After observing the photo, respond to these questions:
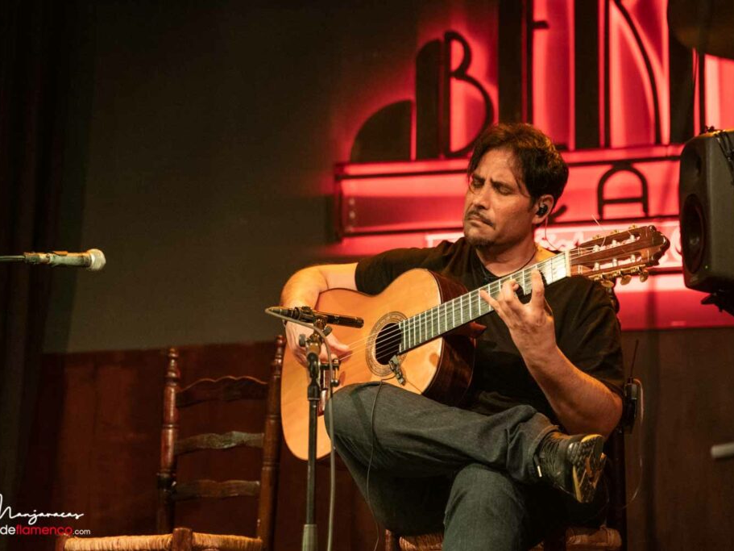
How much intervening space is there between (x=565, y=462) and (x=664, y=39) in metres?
2.38

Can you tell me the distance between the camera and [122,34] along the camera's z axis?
461 centimetres

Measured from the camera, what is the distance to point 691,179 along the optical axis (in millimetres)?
3260

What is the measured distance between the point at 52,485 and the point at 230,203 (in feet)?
4.83

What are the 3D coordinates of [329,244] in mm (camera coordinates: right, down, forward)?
(-162, -138, 4205)

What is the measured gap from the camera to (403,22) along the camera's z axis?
4256mm

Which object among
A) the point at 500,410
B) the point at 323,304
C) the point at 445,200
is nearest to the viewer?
the point at 500,410

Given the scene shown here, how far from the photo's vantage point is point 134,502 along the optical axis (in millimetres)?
4187

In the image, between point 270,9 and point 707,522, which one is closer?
point 707,522

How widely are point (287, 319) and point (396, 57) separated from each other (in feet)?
7.12

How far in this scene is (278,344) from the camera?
3742mm

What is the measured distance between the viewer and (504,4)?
4.11 metres

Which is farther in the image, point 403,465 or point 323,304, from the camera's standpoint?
point 323,304

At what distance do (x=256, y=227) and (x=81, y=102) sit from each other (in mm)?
1075

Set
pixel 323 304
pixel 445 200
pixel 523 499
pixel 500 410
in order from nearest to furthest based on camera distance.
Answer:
pixel 523 499, pixel 500 410, pixel 323 304, pixel 445 200

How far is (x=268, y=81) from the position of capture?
14.5ft

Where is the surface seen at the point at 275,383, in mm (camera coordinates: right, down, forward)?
(-340, 403, 3580)

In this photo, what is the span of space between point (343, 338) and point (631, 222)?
143 centimetres

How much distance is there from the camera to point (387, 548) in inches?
115

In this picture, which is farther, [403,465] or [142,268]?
[142,268]

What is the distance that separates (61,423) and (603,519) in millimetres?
2573

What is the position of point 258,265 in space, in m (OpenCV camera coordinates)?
(-0.49, -0.04, 4.30)

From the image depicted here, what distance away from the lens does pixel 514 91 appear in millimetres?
4048
